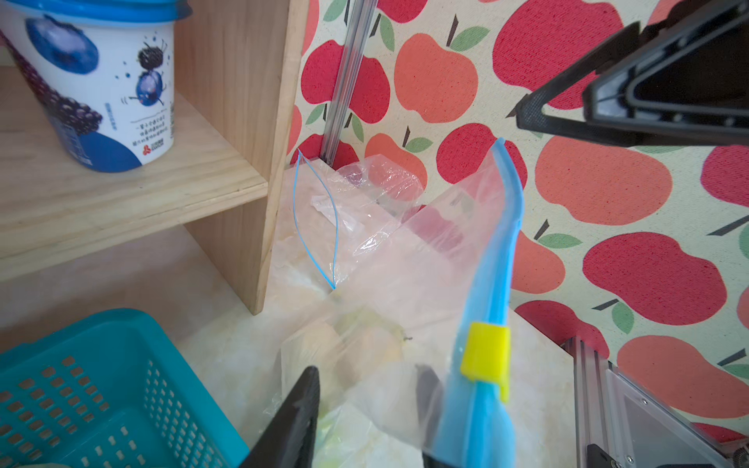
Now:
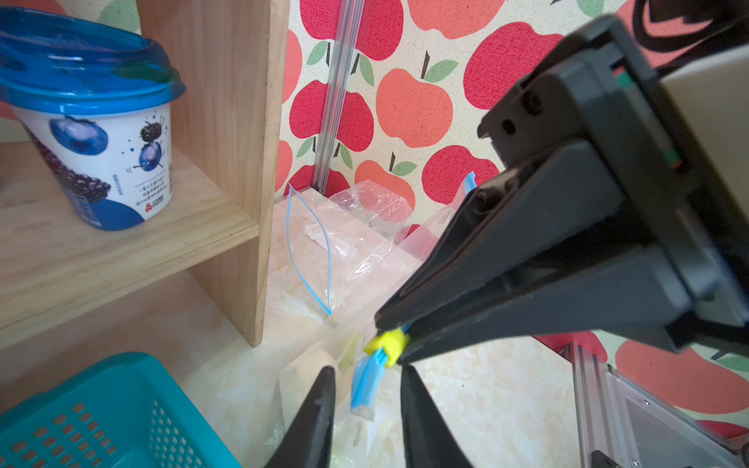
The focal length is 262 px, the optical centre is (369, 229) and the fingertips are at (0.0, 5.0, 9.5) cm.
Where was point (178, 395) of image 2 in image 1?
[174, 357]
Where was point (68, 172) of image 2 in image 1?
[51, 94]
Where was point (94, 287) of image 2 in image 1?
[82, 231]
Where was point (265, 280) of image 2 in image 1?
[270, 246]
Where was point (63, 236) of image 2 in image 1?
[49, 172]
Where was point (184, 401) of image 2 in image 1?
[180, 363]
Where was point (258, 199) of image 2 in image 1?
[269, 152]
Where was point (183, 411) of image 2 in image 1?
[180, 373]
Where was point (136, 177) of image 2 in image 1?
[133, 111]
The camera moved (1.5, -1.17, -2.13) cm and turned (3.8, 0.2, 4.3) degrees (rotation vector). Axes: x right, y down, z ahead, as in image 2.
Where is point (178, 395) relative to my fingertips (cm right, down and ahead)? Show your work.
Match in image 1: (174, 357)
Lens distortion: small
Corrected for the turn = (174, 357) rotated by (-3.8, -0.2, -4.3) degrees = (176, 395)
Parallax in x = 176 - 178 = -2 px, too small to triangulate
Depth by eye ≈ 22.3 cm
Right of the camera ≈ -16.3 cm
Down from the camera ≈ 13.3 cm
Offset = (right, down, depth) - fingertips = (-16.3, 13.3, 22.3) - (0.0, 5.0, 9.5) = (-16.3, 8.3, 12.8) cm
If I closed now, would that point be between the fingertips? no
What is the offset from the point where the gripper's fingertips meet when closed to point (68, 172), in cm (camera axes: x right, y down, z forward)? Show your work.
Match in image 1: (51, 94)
Lens distortion: small, but non-square pixels can throw off triangulation
Depth by eye ≈ 16.1 cm
Right of the camera ≈ -18.6 cm
Down from the camera ≈ -3.3 cm
Offset = (right, down, depth) - fingertips = (-18.6, -3.3, 16.1) - (0.0, 5.0, 9.5) = (-18.6, -8.3, 6.6) cm
If I closed now, would that point be between the fingertips? no
